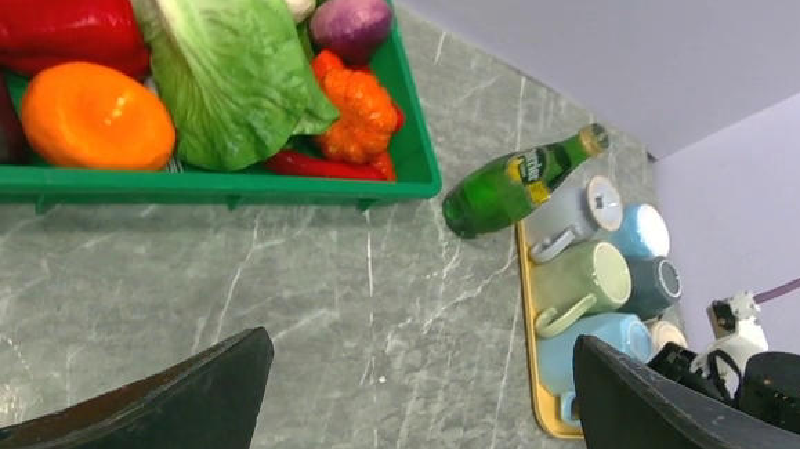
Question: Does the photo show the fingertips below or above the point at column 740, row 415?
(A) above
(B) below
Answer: (A) above

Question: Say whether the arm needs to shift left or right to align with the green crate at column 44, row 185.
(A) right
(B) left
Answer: (B) left

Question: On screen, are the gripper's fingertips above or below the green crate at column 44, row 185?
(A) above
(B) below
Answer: (B) below

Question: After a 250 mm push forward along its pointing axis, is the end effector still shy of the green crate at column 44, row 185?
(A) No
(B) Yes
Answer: (A) No

